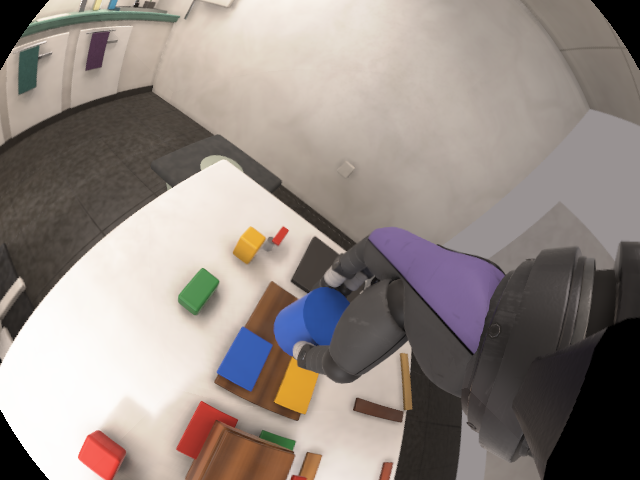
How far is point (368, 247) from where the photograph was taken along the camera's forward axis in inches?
4.69

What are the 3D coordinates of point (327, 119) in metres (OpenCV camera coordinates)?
(0.058, -0.931, 1.509)

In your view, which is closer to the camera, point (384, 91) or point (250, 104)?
point (384, 91)

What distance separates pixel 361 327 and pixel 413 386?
6.421 feet

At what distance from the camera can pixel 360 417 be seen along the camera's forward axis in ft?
1.094

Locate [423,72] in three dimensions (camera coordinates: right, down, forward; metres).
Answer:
(0.727, -1.176, 1.092)

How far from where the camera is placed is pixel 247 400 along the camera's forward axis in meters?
0.252

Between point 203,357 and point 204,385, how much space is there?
0.044 metres

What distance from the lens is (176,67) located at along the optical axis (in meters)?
1.404

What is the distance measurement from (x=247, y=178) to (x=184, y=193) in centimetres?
19.1

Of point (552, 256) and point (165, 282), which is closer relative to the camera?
point (552, 256)

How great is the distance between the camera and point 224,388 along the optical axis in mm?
245

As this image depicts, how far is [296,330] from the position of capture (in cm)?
15.1

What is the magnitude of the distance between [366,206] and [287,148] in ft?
2.789

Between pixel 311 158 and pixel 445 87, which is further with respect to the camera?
pixel 311 158

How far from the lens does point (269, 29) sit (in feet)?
3.669

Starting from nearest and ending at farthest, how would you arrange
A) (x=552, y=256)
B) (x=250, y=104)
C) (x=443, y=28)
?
(x=552, y=256), (x=443, y=28), (x=250, y=104)

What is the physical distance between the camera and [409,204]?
1735mm

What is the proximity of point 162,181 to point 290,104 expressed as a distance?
3.706 feet

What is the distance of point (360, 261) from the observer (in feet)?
0.471

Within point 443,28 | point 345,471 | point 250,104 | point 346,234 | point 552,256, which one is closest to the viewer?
point 552,256

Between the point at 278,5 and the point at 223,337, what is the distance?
2103mm

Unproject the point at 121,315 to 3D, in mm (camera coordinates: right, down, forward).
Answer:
(-294, 112, 214)
